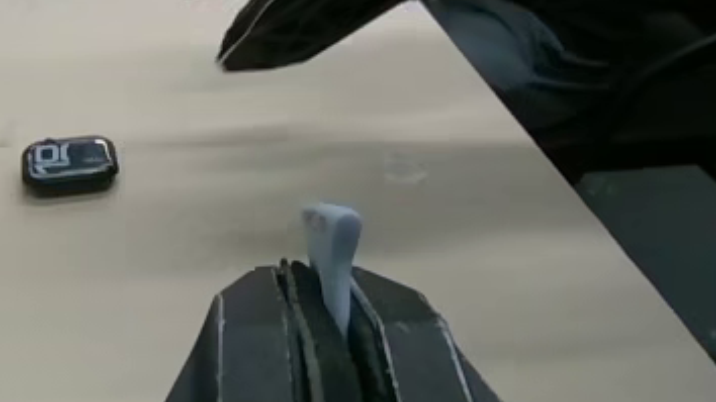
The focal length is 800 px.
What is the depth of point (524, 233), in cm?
31.3
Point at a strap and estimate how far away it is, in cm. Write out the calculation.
Pixel: (332, 253)
Opposite edges: (331, 205), (331, 318)
Size in pixels = 318 - 205 = 113 px
True size ≈ 1.1 cm
Depth = focal length × true size / size in pixels = 800 × 1.1 / 113 = 7.8 cm
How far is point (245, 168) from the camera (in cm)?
34.9
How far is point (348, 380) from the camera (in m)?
0.071
